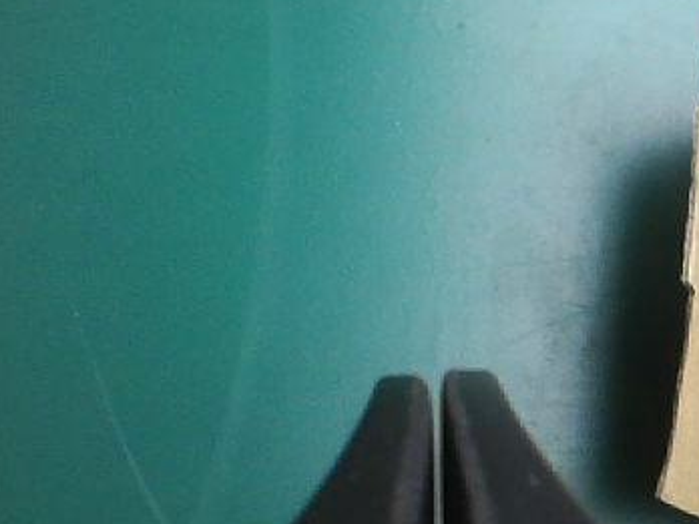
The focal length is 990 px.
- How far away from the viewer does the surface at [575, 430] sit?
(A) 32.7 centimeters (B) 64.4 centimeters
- (A)
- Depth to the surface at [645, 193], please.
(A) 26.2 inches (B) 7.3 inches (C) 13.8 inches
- (C)
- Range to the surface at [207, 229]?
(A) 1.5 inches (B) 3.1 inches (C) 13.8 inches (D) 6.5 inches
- (C)
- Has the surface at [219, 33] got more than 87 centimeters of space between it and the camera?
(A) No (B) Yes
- (A)
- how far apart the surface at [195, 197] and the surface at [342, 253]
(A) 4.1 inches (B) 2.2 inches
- (B)
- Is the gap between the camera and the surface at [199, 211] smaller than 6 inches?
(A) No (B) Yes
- (A)
